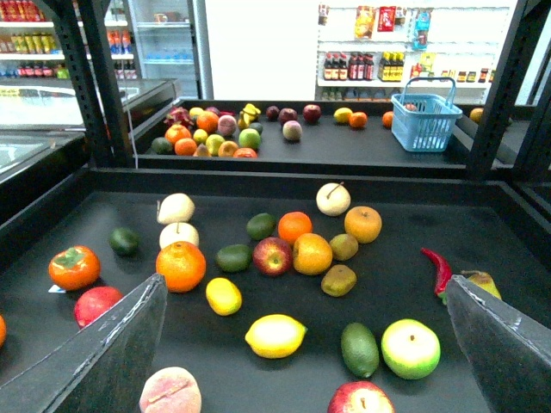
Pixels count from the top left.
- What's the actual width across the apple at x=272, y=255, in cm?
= 8.2
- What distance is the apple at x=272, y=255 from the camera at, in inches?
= 27.7
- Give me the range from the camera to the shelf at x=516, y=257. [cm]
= 78.8
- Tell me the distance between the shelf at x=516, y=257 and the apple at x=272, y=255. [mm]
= 573
